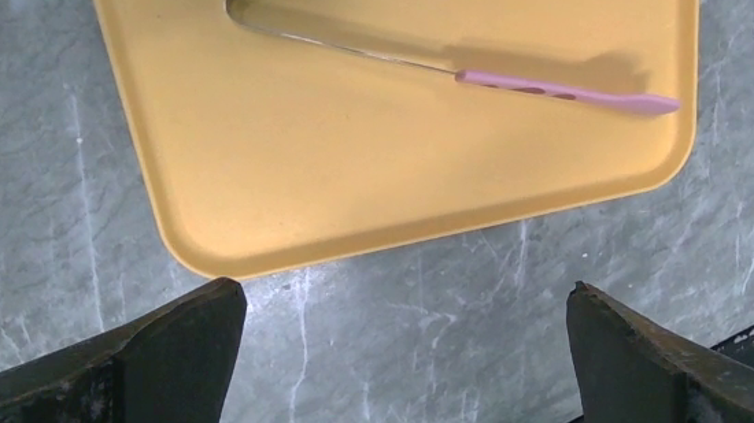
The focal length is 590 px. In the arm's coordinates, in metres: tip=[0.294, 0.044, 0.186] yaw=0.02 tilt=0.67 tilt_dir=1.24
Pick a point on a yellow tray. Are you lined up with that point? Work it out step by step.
Yellow tray: pixel (324, 155)
Going straight down, the gripper lands at: (327, 170)
Offset right in the picture ≈ -0.002 m
Offset up in the picture ≈ 0.008 m
Picture right, in the arm's axes = (cos(yaw), sin(yaw)) = (cos(0.02), sin(0.02)) = (1.000, 0.020)
Picture up, in the arm's axes = (-sin(yaw), cos(yaw)) = (-0.020, 1.000)
Move = offset right × picture right + offset up × picture up = -0.002 × (1.000, 0.020) + 0.008 × (-0.020, 1.000) = (-0.002, 0.008) m
New position = tip + move = (0.294, 0.044) + (-0.002, 0.008) = (0.292, 0.052) m
Length of the move = √((-0.002)² + 0.008²) = 0.008 m
Lined up (within 0.02 m)? 0.008 < 0.02, so yes
